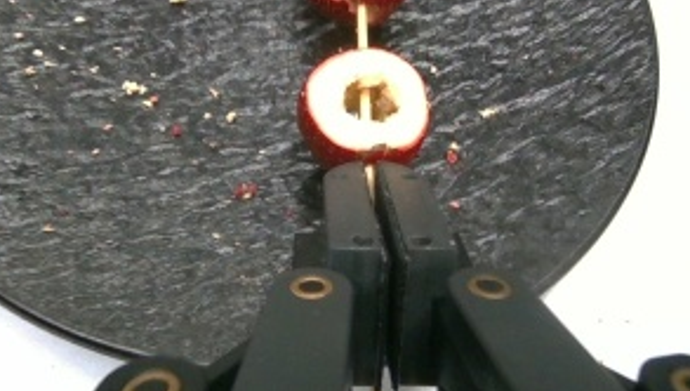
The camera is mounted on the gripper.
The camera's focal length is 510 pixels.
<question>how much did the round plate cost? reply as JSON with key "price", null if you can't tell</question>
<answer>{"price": null}</answer>
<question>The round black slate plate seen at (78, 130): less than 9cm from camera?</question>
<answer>Nope</answer>
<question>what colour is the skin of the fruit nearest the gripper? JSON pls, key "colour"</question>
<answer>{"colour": "red"}</answer>
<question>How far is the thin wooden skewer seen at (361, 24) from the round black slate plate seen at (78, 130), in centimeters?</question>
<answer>7.6</answer>
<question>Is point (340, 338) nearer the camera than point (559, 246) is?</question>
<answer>Yep</answer>
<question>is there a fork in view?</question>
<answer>No, no fork in view.</answer>
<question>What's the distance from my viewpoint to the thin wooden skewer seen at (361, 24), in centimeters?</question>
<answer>13.3</answer>
